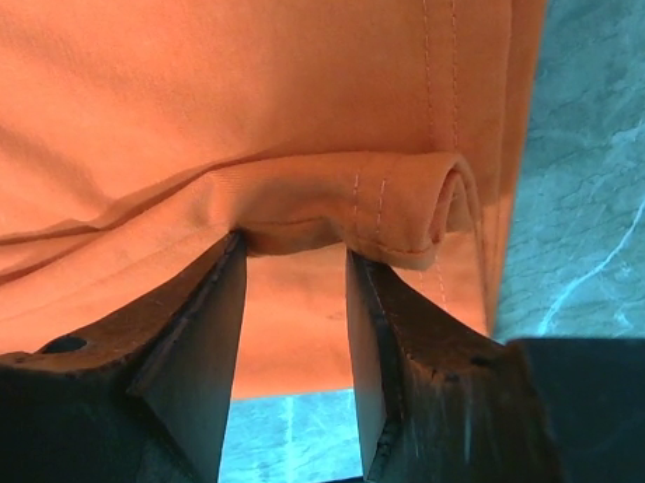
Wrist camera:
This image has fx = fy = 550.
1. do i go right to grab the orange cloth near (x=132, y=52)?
nope
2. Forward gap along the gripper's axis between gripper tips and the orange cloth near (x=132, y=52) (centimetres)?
1.6 centimeters
